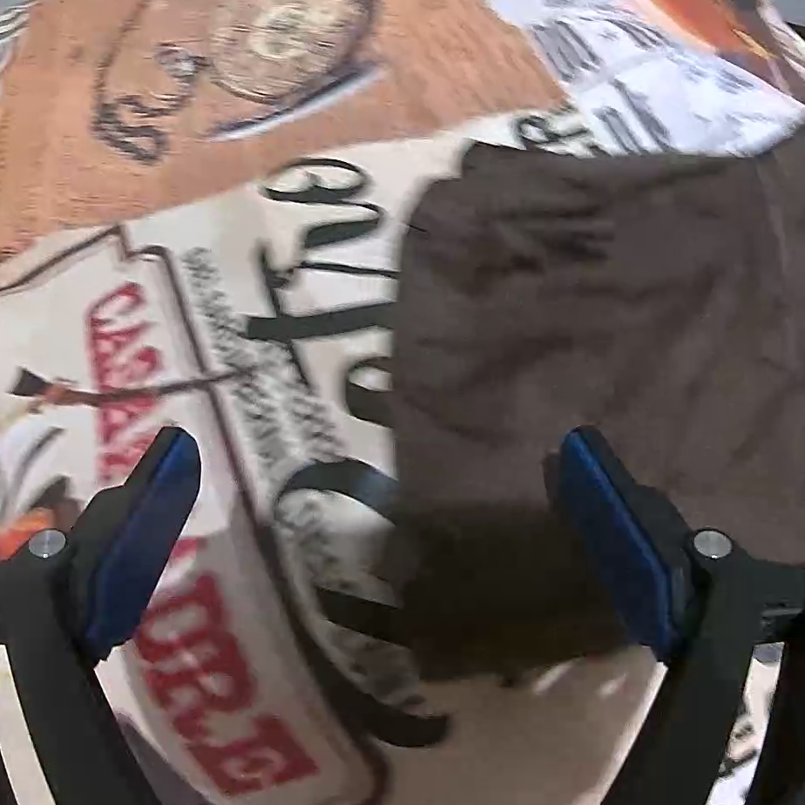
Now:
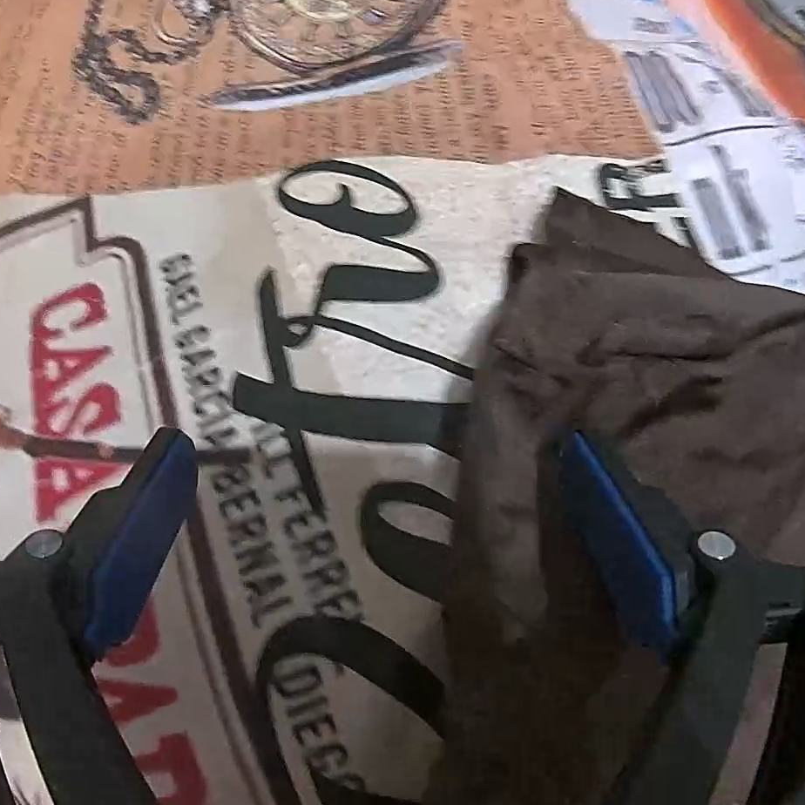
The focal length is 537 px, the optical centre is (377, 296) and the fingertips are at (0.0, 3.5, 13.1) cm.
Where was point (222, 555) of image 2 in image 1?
[242, 438]
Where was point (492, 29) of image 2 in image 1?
[418, 35]
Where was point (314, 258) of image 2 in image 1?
[294, 227]
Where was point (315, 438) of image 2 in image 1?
[304, 342]
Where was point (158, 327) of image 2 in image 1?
[185, 299]
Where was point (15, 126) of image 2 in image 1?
[52, 182]
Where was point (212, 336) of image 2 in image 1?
[226, 297]
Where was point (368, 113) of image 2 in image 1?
[327, 121]
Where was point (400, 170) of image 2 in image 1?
[354, 155]
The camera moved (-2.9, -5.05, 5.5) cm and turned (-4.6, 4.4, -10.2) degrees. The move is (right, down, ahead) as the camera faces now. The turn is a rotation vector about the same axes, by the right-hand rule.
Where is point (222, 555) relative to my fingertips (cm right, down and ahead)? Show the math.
In image 1: (242, 438)
Lens distortion: too large to triangulate
Depth ≈ 14.5 cm
Right of the camera ≈ -4.7 cm
Down from the camera ≈ 7.9 cm
From the fingertips = (right, down, depth) − fingertips = (-4.7, 7.9, 14.5) − (0.0, 3.5, 13.1) = (-4.7, 4.4, 1.4) cm
Between the fingers? no
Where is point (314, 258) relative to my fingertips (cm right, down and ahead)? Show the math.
In image 1: (294, 227)
Lens distortion: small
Corrected for the turn = (294, 227) rotated by (4.6, -4.4, 10.2) degrees = (268, 164)
Shift in y = 164 − 258 = -94 px
Pixels from centre = 164 − 296 = -132 px
Depth = (focal length × move down − pixels from centre × move ahead) / shift = (537 × (-5.05) − (-132) × 5.5) / (-94) = (-2711.85 − (-726)) / (-94) = -1985.85 / (-94) = 21.1 cm
Right of the camera = (x − centre x) × depth / focal length = (314 − 377) × 21.1 / 537 = -2.5 cm
Down from the camera = (y − centre y) × depth / focal length = (258 − 296) × 21.1 / 537 = -1.5 cm
From the fingertips = (right, down, depth) − fingertips = (-2.5, -1.5, 21.1) − (0.0, 3.5, 13.1) = (-2.5, -5.0, 8.0) cm
Between the fingers? no
